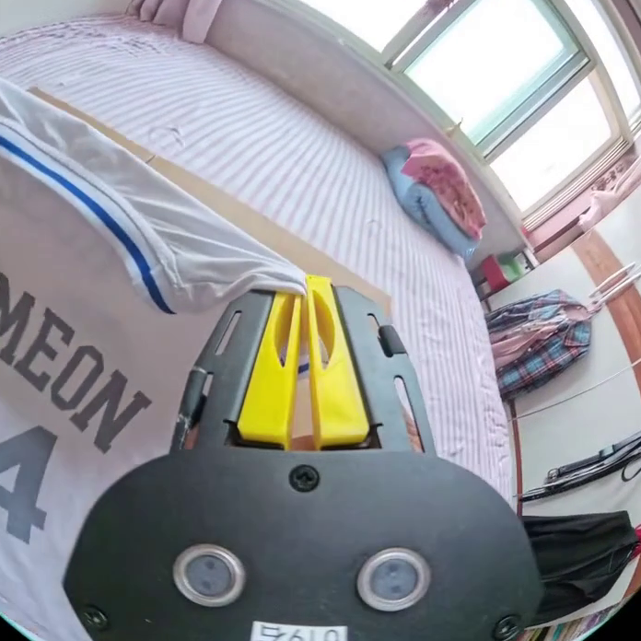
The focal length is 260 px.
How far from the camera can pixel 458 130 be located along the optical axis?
4.849 ft

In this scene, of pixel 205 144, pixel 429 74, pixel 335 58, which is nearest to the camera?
pixel 205 144

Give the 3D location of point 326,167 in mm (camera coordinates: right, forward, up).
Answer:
(35, 998, 662)

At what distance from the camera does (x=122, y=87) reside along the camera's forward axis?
1.502 feet

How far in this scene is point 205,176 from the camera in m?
0.57

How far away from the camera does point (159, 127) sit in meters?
0.52

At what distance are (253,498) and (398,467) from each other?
0.104 feet

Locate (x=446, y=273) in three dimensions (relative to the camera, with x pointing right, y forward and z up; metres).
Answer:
(0.680, 1.291, 0.231)

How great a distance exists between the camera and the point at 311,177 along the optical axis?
88.0 cm

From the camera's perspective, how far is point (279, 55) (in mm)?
1033

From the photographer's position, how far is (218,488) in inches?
1.86

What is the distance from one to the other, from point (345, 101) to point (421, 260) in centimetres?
116.8

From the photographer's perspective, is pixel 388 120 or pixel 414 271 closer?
pixel 414 271

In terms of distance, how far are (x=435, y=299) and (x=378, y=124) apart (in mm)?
1261

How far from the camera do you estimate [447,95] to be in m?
1.38

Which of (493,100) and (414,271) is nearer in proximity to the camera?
(414,271)

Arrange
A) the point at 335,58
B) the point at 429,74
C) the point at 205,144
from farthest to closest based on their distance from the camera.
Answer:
1. the point at 429,74
2. the point at 335,58
3. the point at 205,144

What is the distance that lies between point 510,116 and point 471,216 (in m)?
1.16

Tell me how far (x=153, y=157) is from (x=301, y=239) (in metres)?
0.44

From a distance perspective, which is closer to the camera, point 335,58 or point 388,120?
point 335,58

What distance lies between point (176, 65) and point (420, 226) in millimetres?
1546

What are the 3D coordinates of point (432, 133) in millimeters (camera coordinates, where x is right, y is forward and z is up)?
(807, 1388, 1247)

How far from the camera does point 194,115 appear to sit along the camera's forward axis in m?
0.63
